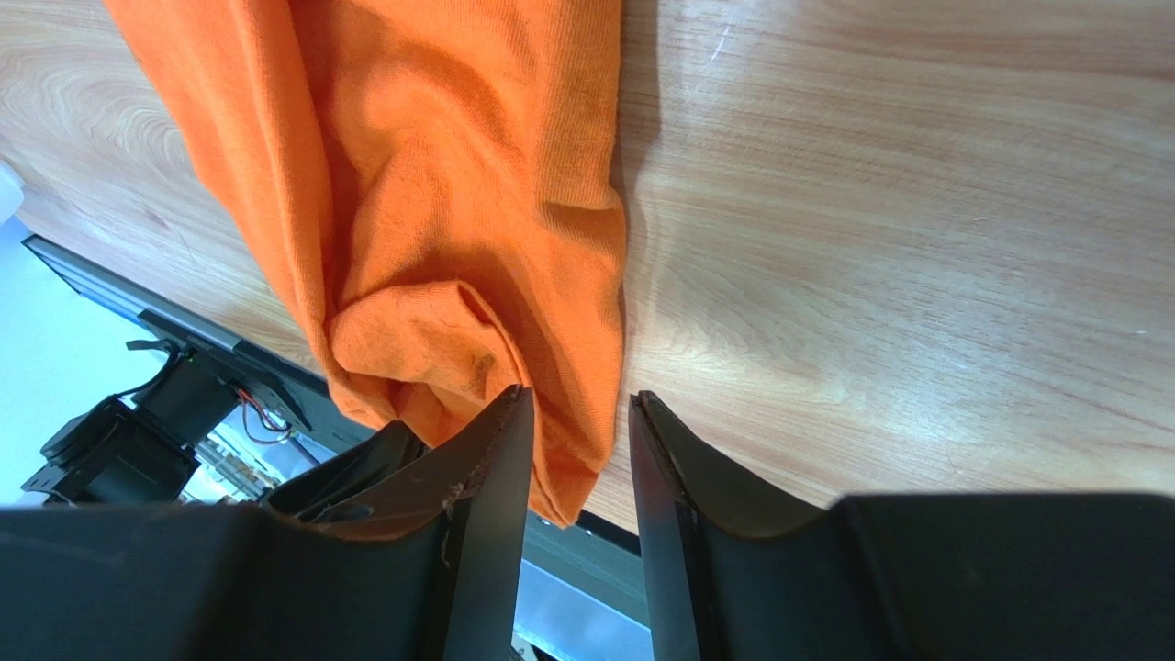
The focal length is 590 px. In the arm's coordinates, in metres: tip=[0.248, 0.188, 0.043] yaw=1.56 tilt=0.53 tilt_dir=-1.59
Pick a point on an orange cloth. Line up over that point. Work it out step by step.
Orange cloth: pixel (397, 122)
Going straight down, the gripper lands at: (623, 331)
Error right in the picture ≈ -0.065 m
Error up in the picture ≈ 0.045 m
Picture right, in the arm's axes = (cos(yaw), sin(yaw)) = (cos(1.56), sin(1.56)) = (0.011, 1.000)
Picture up, in the arm's axes = (-sin(yaw), cos(yaw)) = (-1.000, 0.011)
Move = error right × picture right + error up × picture up = -0.065 × (0.011, 1.000) + 0.045 × (-1.000, 0.011) = (-0.046, -0.065) m
Target = tip + move = (0.248, 0.188) + (-0.046, -0.065) = (0.202, 0.123) m
Distance to move = √((-0.046)² + (-0.065)²) = 0.080 m
Lined up already (within 0.02 m)? 0.080 ≥ 0.02, so no
